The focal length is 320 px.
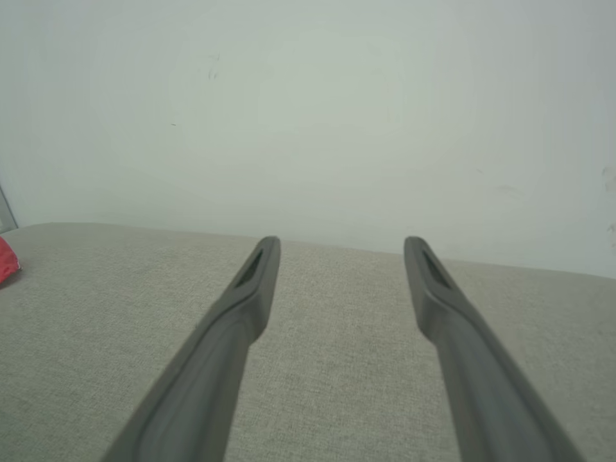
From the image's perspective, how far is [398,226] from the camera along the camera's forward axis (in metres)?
0.62

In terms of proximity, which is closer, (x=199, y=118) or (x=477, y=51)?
(x=477, y=51)

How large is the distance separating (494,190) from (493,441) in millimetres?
583

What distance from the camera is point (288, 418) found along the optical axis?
235mm

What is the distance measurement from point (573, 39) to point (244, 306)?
621 mm

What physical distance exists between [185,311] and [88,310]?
0.11 metres

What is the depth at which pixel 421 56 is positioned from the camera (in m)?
0.49

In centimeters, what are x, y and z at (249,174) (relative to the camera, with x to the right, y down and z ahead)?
(-12.3, -11.9, 67.0)

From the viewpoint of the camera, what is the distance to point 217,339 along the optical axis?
73 mm

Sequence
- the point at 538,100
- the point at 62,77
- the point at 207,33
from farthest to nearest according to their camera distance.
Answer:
the point at 62,77
the point at 207,33
the point at 538,100

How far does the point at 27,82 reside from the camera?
755mm

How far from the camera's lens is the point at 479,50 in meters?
0.46

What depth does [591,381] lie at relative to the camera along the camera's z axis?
24.1 centimetres

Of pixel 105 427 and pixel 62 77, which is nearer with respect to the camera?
pixel 105 427

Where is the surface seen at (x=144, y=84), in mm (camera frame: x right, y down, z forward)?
(-336, -303, 665)

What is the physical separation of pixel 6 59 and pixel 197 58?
52.4 centimetres

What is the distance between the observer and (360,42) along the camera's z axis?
0.51m

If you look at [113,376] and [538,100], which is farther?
[538,100]

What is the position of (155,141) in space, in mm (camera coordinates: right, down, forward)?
(-332, -197, 709)

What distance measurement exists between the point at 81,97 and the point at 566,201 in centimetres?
101.9

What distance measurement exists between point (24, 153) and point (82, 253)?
0.58 metres

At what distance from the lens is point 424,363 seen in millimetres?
271

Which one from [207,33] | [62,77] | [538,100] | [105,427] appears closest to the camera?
[105,427]
